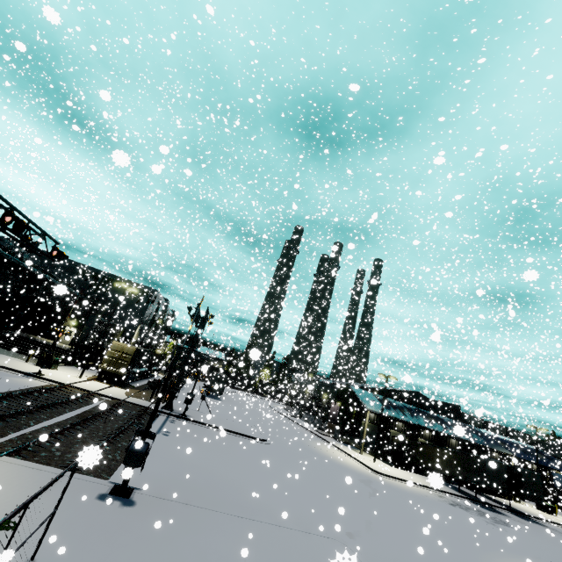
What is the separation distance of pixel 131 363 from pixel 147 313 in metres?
34.0

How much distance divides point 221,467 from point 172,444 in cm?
355

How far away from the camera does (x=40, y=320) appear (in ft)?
130

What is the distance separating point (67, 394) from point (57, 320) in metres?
25.5

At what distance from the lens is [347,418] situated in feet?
137

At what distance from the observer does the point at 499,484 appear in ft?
92.9

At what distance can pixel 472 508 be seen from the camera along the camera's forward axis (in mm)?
25875

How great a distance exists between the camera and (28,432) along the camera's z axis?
41.4 ft

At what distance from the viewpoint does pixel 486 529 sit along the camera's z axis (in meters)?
20.3

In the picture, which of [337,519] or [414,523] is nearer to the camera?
[337,519]

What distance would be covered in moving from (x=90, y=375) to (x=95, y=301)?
30315 millimetres

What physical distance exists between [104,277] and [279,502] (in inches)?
2280

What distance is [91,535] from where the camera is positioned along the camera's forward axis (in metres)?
7.25

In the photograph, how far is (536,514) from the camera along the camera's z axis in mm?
32438

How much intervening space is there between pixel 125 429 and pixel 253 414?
29993mm

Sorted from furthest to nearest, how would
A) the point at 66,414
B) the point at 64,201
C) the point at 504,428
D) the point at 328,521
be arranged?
the point at 504,428 → the point at 66,414 → the point at 328,521 → the point at 64,201

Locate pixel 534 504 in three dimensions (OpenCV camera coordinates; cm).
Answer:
(3713, 3276, 4119)

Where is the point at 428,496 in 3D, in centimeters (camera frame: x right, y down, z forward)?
(1327, 1934, 2520)

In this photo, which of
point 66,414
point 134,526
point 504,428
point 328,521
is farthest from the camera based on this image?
point 504,428

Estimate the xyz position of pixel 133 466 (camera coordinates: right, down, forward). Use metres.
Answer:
(-4.94, 6.24, 9.45)

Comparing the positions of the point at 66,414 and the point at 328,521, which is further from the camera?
the point at 66,414

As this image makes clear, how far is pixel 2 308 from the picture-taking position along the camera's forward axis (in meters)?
34.6
